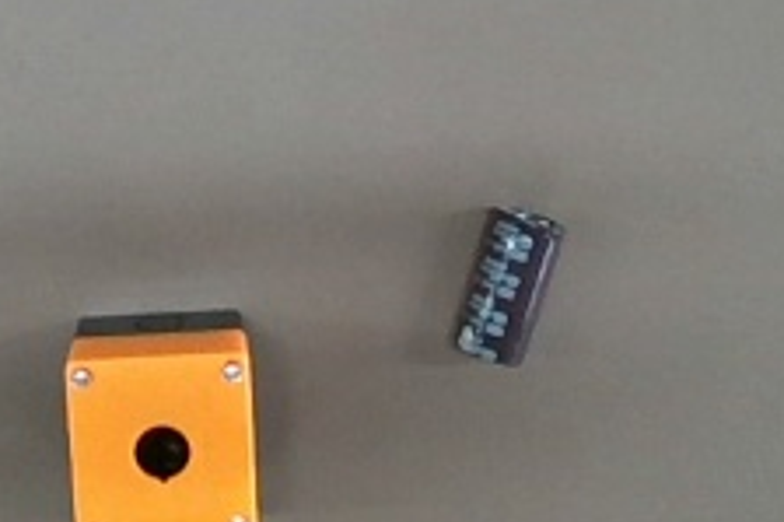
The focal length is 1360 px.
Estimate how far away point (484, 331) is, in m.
0.564
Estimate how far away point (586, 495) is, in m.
0.599
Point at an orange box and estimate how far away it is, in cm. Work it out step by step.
Pixel: (159, 383)
Edges: (71, 435), (252, 424)
Apparent size = sqrt((252 - 71)^2 + (435 - 424)^2) = 181 px
Physical size ≈ 7.1 cm
Depth = focal length * physical size / apparent size = 1360 * 7.1 / 181 = 53.3 cm
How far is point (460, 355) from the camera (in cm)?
58.9
